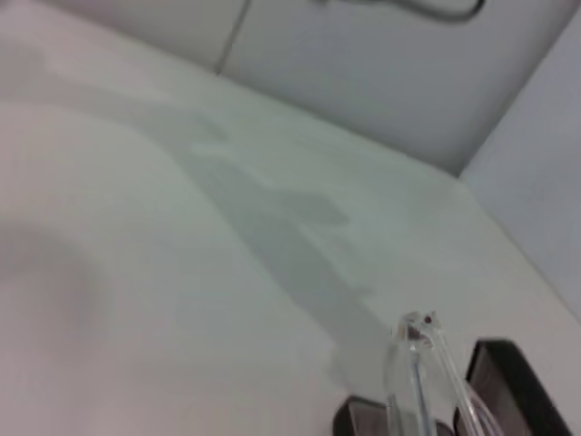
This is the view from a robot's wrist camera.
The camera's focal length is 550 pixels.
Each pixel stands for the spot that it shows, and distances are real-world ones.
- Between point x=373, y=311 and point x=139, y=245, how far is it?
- 17.1cm
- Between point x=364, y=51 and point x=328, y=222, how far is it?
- 27.3cm
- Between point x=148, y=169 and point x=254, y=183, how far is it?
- 10.1cm
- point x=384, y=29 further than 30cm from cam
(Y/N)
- Y
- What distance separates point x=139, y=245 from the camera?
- 33.5cm
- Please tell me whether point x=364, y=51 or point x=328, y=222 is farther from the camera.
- point x=364, y=51
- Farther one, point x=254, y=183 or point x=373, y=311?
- point x=254, y=183
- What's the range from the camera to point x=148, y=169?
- 41.7cm
